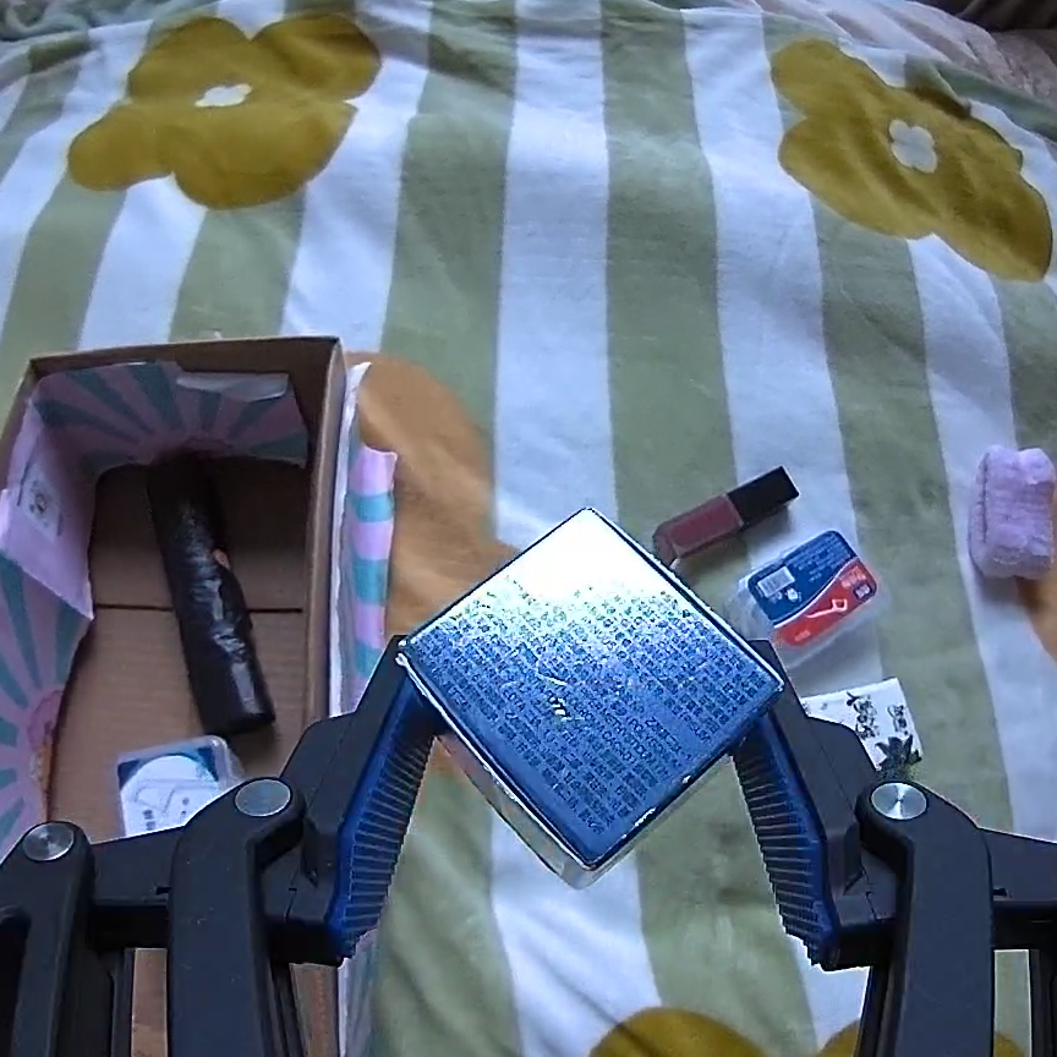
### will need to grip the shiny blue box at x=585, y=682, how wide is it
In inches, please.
Approximately 1.6 in.

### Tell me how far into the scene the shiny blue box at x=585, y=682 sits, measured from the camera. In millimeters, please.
It's 102 mm away.

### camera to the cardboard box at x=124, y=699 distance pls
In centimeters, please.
The camera is 31.7 cm from the cardboard box at x=124, y=699.

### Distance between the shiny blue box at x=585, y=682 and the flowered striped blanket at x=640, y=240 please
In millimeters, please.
About 409 mm.

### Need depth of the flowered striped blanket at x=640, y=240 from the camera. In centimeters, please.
Close to 46.8 cm.

